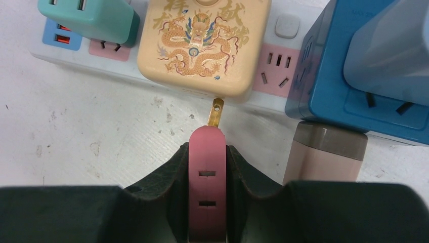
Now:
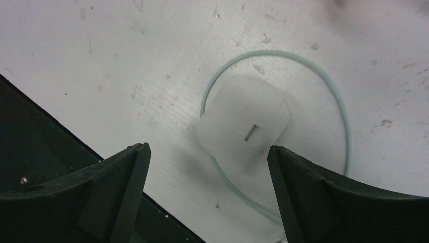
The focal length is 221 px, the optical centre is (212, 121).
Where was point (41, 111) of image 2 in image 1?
out of view
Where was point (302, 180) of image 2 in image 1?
on the gripper
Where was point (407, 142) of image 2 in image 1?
out of view
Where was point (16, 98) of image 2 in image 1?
out of view
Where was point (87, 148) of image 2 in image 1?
out of view
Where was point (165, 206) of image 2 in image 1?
out of view
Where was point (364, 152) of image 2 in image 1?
out of view
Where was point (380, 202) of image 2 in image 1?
on the gripper
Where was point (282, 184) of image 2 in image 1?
on the gripper
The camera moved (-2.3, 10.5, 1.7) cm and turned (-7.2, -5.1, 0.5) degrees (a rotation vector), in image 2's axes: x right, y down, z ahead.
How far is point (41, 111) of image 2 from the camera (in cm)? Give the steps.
Match in image 1: out of view, so can't triangulate
Estimated depth ≈ 23.3 cm
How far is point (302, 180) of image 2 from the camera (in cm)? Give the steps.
Match in image 1: it moves with the camera, so can't triangulate
Estimated depth ≈ 9.6 cm
